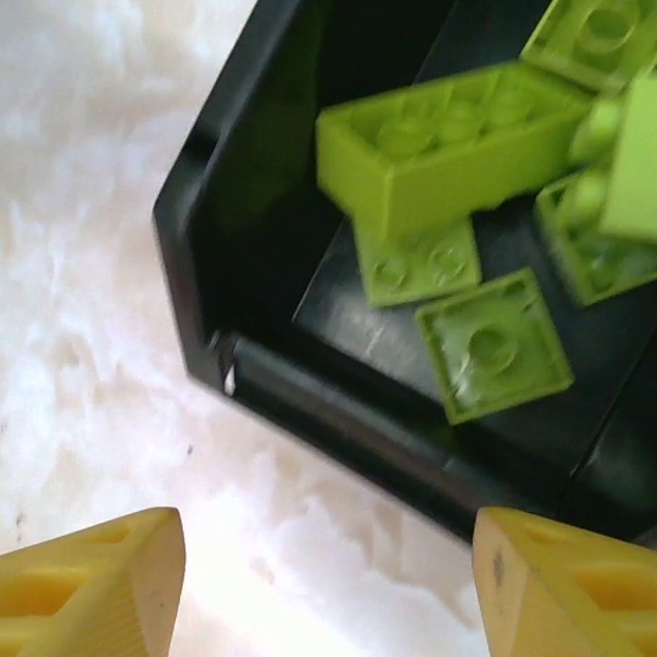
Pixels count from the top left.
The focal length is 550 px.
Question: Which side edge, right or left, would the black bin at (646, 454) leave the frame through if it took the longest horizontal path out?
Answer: left

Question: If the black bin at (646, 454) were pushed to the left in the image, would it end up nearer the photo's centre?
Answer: yes

